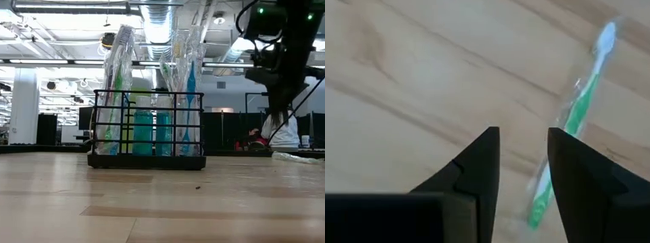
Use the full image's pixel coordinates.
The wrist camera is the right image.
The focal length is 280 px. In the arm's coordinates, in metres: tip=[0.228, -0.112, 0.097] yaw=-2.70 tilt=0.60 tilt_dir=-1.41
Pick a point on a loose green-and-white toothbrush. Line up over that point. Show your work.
Loose green-and-white toothbrush: pixel (574, 121)
Going straight down, the gripper lands at: (484, 144)
Error right in the picture ≈ 0.077 m
Error up in the picture ≈ 0.020 m
Picture right, in the arm's axes = (cos(yaw), sin(yaw)) = (cos(-2.70), sin(-2.70)) = (-0.904, -0.427)
Picture up, in the arm's axes = (-sin(yaw), cos(yaw)) = (0.427, -0.904)
Move = error right × picture right + error up × picture up = 0.077 × (-0.904, -0.427) + 0.020 × (0.427, -0.904) = (-0.061, -0.051) m
New position = tip + move = (0.228, -0.112) + (-0.061, -0.051) = (0.167, -0.163) m
Distance to move = √((-0.061)² + (-0.051)²) = 0.080 m
Lined up already (within 0.02 m)? 0.080 ≥ 0.02, so no
